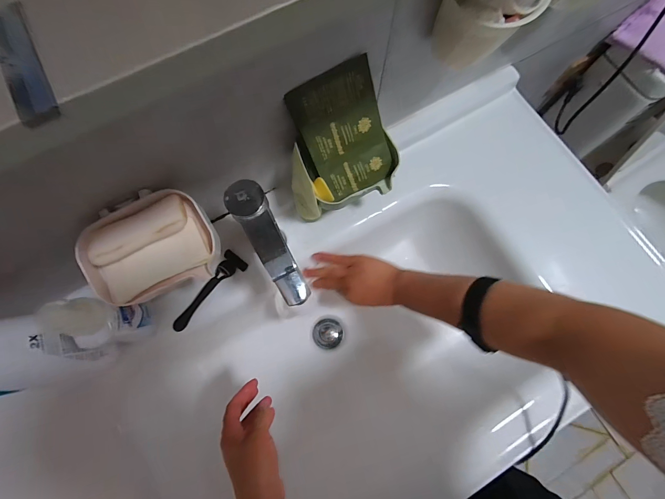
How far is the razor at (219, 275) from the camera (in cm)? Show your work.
Opposite edges: (239, 256), (173, 330)
True span across the line of sight ~ 14.8 cm
Span in pixels = sqrt((239 - 173)**2 + (330 - 256)**2) = 99 px
Focal length ~ 310 px
Depth = focal length * true span / span in pixels = 310 * 14.8 / 99 = 46.3 cm
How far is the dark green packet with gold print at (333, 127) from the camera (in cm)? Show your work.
Opposite edges: (324, 71), (360, 191)
True span across the line of sight ~ 15.2 cm
Span in pixels = sqrt((360 - 324)**2 + (191 - 71)**2) = 125 px
Depth = focal length * true span / span in pixels = 310 * 15.2 / 125 = 37.7 cm
